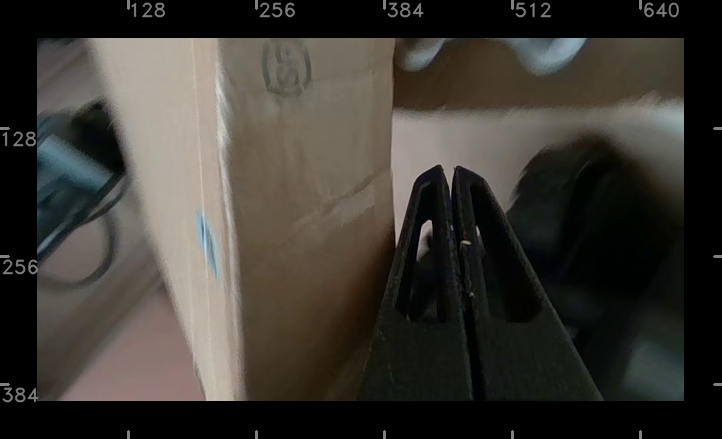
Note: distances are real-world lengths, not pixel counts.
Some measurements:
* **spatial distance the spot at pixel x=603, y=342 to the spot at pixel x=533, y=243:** 0.11 m
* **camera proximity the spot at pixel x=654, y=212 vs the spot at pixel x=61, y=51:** the spot at pixel x=654, y=212
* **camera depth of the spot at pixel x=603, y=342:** 0.26 m
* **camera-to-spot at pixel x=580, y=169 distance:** 0.37 m
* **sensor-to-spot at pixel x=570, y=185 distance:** 0.36 m
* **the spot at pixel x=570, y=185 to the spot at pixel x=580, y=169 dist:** 0.02 m
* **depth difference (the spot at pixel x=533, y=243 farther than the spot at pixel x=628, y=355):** 0.11 m
